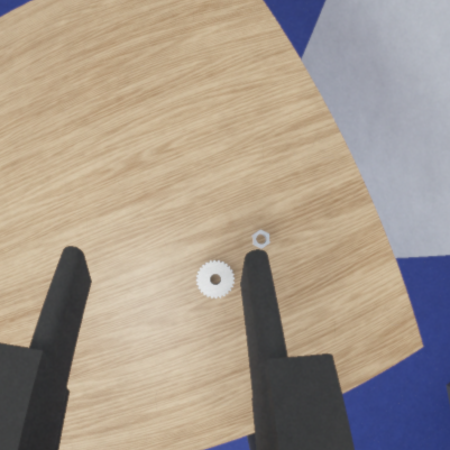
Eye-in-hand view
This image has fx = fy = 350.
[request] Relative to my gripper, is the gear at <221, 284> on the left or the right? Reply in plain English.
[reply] The gear at <221, 284> is positioned to the gripper's right.
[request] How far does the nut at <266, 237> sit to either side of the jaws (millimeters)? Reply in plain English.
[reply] The left/right gap between the gripper fingers and the nut at <266, 237> measures 97 mm to the right.
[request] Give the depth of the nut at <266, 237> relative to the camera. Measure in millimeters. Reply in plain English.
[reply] The z-distance from the camera to the nut at <266, 237> is 405 mm.
